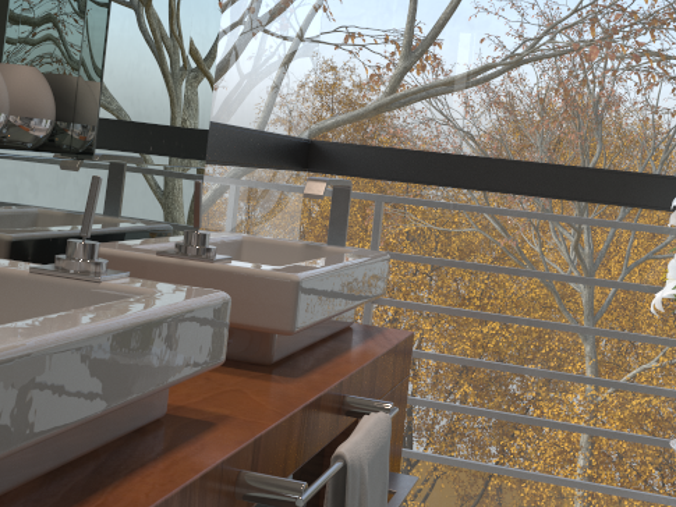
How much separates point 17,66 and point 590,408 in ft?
113

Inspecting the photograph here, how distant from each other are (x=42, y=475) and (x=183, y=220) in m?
1.37

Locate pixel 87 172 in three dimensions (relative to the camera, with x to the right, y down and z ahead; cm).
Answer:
(-41, -13, 197)

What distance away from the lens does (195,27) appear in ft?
7.86

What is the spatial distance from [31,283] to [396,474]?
1124 millimetres

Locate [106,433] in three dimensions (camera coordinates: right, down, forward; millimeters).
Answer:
(-232, 181, 1243)

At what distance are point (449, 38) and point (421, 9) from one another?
0.19 metres

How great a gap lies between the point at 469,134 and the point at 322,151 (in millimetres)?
30657

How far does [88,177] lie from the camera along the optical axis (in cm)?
198

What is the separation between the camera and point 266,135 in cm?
307

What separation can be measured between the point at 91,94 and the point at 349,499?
0.80 m

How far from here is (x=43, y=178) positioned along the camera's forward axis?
182 centimetres

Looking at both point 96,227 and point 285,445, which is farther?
point 96,227

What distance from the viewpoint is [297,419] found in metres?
1.58

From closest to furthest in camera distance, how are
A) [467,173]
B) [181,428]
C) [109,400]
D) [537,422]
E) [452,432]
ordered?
1. [109,400]
2. [181,428]
3. [467,173]
4. [537,422]
5. [452,432]

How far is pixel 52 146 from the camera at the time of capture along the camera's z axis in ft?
6.45

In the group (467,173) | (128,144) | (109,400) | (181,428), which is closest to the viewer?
(109,400)

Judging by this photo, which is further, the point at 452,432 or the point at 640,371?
the point at 452,432

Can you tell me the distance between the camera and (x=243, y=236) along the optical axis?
8.16 ft

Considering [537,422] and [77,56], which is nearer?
[77,56]

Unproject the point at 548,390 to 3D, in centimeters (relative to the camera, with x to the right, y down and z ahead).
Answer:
(863, 561, 5362)

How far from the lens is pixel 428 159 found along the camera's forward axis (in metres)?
3.45

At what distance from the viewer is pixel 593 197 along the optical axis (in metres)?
3.37
